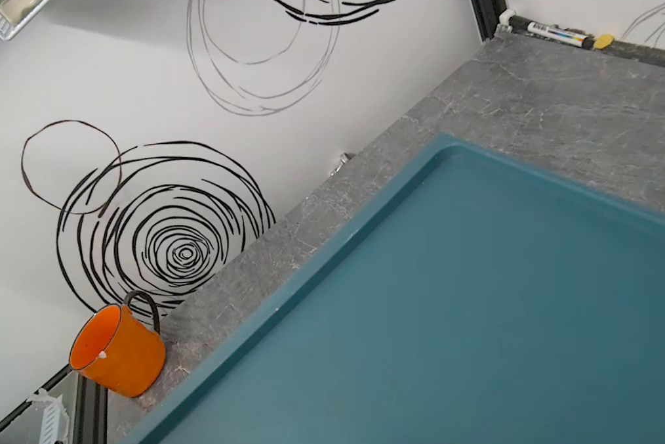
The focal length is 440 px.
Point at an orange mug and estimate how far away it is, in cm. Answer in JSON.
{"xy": [119, 351], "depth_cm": 52.7}
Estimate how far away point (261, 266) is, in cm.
58.2
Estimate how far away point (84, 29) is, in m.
0.498
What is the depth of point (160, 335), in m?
0.624
